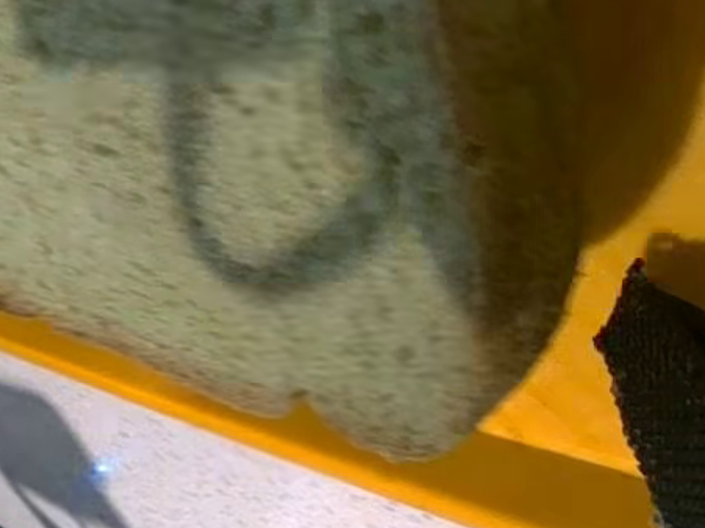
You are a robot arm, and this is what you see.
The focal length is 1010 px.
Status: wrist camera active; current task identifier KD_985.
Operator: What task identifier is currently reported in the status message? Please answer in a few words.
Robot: Task identifier KD_985.
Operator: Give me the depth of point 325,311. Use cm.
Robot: 12.0 cm.
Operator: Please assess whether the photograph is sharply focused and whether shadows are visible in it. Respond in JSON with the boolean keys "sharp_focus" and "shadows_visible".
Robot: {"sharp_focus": false, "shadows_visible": true}
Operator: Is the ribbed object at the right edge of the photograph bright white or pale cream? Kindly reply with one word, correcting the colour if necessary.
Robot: Black
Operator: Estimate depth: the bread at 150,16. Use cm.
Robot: 10.9 cm.
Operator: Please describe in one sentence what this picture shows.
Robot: The picture shows a close view of a slice of bread with shadows across it, resting on a yellow-orange surface beside a pale speckled counter, with a dark ribbed object at the right edge.
